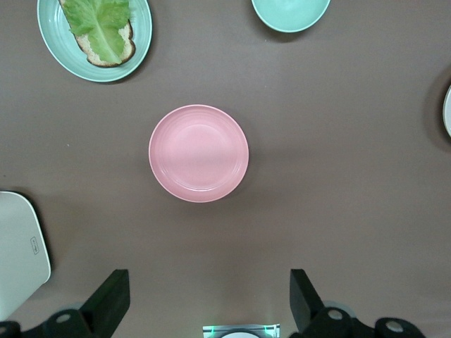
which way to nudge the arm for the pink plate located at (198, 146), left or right Left
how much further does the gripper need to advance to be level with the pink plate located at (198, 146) 40.0 centimeters
